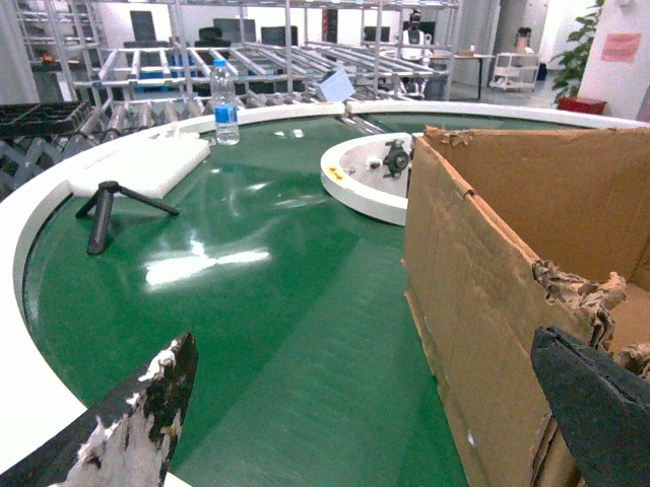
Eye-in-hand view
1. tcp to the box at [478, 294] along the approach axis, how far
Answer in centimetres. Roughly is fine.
14 cm
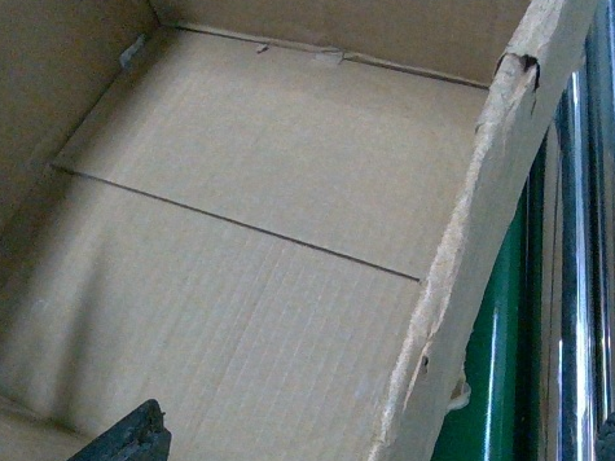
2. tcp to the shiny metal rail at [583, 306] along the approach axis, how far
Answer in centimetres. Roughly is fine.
18 cm
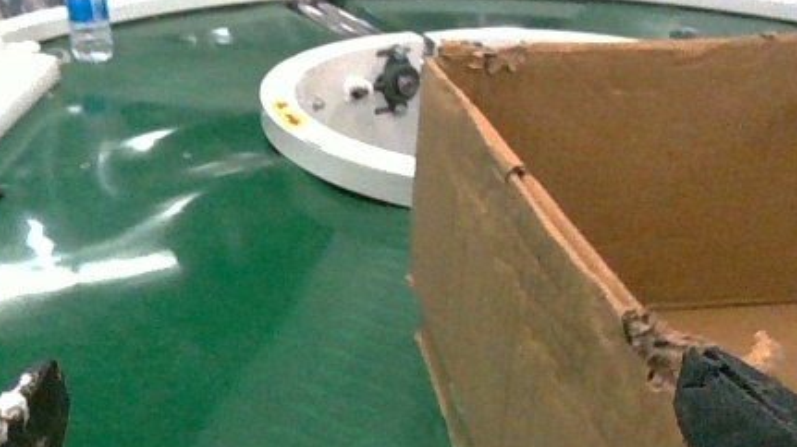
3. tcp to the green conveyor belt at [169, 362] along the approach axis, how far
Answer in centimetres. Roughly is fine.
31 cm
